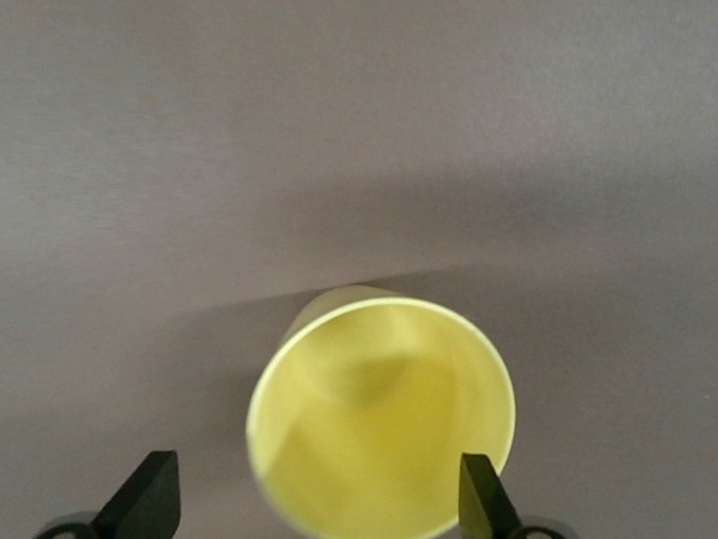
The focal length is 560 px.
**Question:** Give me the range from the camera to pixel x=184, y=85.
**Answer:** Approx. 8.5 in

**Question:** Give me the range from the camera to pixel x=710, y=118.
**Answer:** Approx. 9.6 in

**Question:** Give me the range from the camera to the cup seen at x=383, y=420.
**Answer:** Approx. 8.7 in

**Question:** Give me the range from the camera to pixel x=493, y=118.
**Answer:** Approx. 9.1 in

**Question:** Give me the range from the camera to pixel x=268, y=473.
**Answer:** Approx. 6.0 in

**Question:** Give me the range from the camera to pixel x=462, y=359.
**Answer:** Approx. 7.7 in

